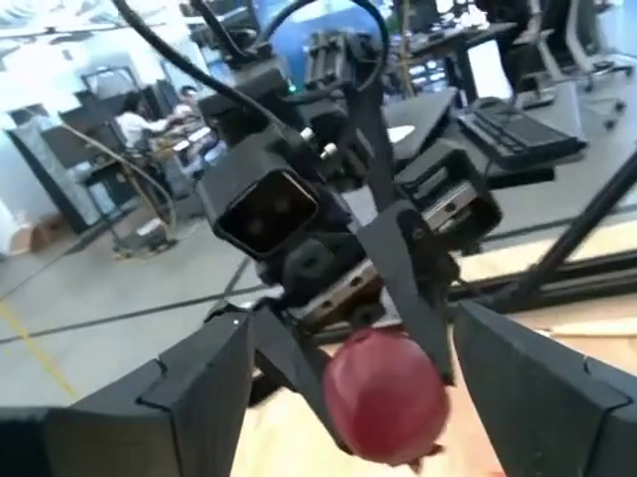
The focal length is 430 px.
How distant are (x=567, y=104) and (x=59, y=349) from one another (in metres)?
3.53

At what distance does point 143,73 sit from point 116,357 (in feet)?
12.94

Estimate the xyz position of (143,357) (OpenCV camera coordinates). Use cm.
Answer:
(-108.5, 73.8, 263.7)

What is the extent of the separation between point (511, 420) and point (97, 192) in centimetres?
546.7

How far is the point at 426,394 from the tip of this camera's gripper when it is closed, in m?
0.06

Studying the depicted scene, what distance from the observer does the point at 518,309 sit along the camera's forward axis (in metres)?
0.61

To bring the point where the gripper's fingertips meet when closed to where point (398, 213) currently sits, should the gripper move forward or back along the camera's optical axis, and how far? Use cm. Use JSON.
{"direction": "forward", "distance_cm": 8.6}

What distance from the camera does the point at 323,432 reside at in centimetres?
54.7

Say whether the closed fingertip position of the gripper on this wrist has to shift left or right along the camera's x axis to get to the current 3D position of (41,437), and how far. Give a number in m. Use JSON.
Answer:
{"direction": "left", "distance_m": 0.032}

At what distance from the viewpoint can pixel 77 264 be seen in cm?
504.2

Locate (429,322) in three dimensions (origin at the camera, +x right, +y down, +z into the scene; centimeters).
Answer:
(4.3, 3.3, 16.9)

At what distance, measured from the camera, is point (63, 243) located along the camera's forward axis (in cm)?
584.7

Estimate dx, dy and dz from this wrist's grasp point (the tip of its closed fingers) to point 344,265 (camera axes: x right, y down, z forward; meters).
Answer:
(0.005, -0.006, 0.116)

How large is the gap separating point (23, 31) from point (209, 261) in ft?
12.39

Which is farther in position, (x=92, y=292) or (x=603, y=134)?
(x=92, y=292)

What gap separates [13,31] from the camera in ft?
15.92

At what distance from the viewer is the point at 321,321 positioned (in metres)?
0.23

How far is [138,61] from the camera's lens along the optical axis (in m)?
5.36

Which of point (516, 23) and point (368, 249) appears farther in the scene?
point (516, 23)

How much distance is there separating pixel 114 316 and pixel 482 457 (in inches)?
136.08

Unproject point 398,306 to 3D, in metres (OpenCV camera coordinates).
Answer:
(0.033, 0.028, 0.178)

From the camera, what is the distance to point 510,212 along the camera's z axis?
8.623 feet

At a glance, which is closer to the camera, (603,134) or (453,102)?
(453,102)

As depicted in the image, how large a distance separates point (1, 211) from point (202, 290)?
4.02 m

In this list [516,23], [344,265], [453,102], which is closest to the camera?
[344,265]

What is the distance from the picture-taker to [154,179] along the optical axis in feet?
15.89

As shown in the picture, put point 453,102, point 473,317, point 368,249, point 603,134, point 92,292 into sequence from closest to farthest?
point 473,317 < point 368,249 < point 453,102 < point 603,134 < point 92,292
